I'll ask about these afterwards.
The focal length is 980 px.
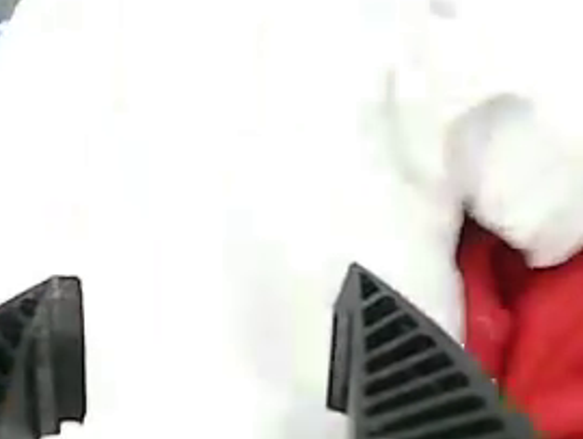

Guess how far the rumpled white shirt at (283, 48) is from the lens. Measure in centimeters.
I'd say 22.9 cm.

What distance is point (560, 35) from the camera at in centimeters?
Maybe 22.2 cm.

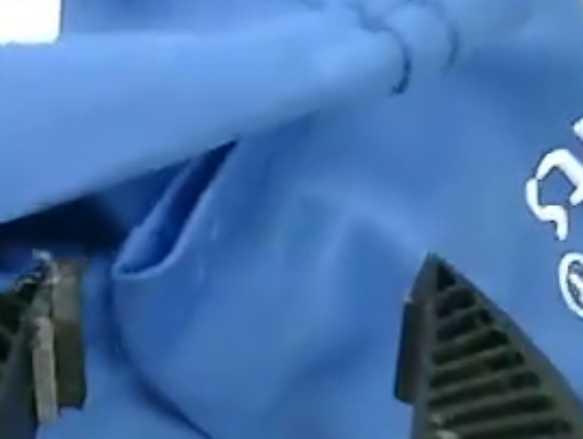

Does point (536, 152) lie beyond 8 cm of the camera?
Yes

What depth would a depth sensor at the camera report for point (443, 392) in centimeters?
10.8 cm from the camera.

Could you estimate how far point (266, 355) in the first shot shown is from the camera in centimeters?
It's roughly 22.1 cm from the lens.

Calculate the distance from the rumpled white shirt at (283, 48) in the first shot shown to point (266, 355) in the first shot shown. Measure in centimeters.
I get 7.0 cm.

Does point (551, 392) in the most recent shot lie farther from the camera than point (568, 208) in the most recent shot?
No

